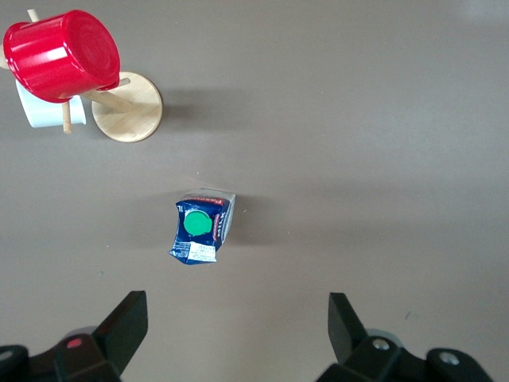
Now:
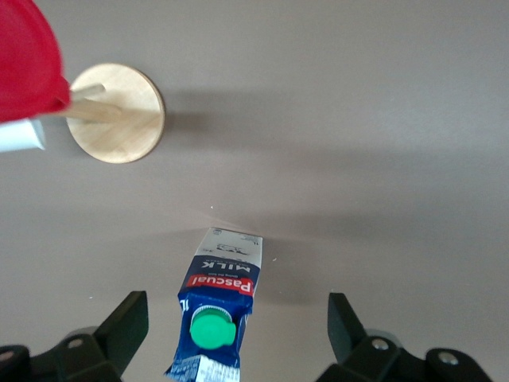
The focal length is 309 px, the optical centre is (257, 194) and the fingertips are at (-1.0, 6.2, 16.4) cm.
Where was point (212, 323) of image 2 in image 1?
[197, 218]
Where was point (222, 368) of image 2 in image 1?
[204, 248]
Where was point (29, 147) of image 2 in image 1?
[77, 123]
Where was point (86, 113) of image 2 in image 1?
[112, 101]
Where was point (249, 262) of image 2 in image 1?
[223, 198]
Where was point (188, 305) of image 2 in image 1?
[183, 209]
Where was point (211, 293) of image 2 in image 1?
[197, 203]
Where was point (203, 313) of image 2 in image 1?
[192, 212]
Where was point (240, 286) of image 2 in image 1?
[215, 201]
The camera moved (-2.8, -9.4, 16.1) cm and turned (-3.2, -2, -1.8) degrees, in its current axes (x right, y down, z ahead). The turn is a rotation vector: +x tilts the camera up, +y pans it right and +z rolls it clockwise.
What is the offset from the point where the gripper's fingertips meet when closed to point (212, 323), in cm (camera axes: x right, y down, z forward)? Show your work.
Match in image 1: (197, 218)
Lens distortion: small
With the camera's turn undone = (197, 218) rotated by (3.2, 2, 1.8) degrees = (208, 199)
Disparity in y = 199 − 323 = -124 px
Pixels from centre = 199 − 194 = 5 px
Depth = (focal length × move down − pixels from centre × move ahead) ÷ disparity = (309 × (-9.4) − 5 × 16.1) ÷ (-124) = (-2904.6 − 80.5) ÷ (-124) = -2985.1 ÷ (-124) = 24.1 cm
Right of the camera = (x − centre x) × depth ÷ focal length = (212 − 257) × 24.1 ÷ 309 = -3.5 cm
Down from the camera = (y − centre y) × depth ÷ focal length = (323 − 194) × 24.1 ÷ 309 = 10.1 cm
From the fingertips = (right, down, depth) − fingertips = (-3.5, 10.1, 24.1) − (-1.0, 6.2, 16.4) = (-2.5, 3.9, 7.7) cm
Between the fingers? no
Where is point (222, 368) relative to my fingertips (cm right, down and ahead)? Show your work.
Match in image 1: (204, 248)
Lens distortion: small
With the camera's turn undone = (204, 248) rotated by (3.2, 2, 1.8) degrees = (214, 229)
Disparity in y = 229 − 368 = -139 px
Pixels from centre = 229 − 194 = 35 px
Depth = (focal length × move down − pixels from centre × move ahead) ÷ disparity = (309 × (-9.4) − 35 × 16.1) ÷ (-139) = (-2904.6 − 563.5) ÷ (-139) = -3468.1 ÷ (-139) = 25.0 cm
Right of the camera ≈ -2.8 cm
Down from the camera ≈ 14.3 cm
From the fingertips = (right, down, depth) − fingertips = (-2.8, 14.3, 25.0) − (-1.0, 6.2, 16.4) = (-1.8, 8.1, 8.6) cm
Between the fingers? no
